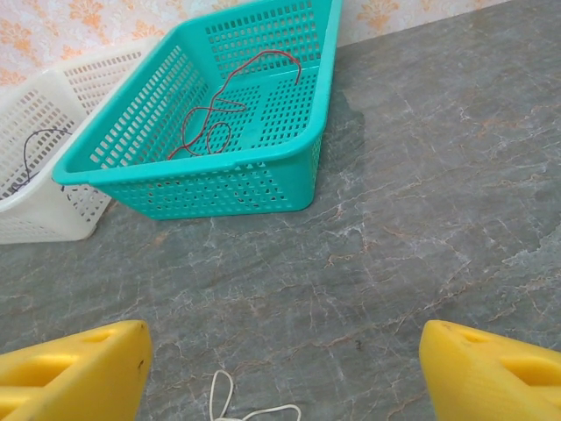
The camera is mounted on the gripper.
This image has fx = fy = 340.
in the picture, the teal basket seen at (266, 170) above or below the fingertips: above
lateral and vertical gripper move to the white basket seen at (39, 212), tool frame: 24.4 centimetres left, 8.0 centimetres down
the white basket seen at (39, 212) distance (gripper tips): 34.8 centimetres
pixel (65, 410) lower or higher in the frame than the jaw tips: lower
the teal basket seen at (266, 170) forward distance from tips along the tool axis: 18.5 centimetres
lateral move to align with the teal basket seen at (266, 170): 1.4 centimetres left
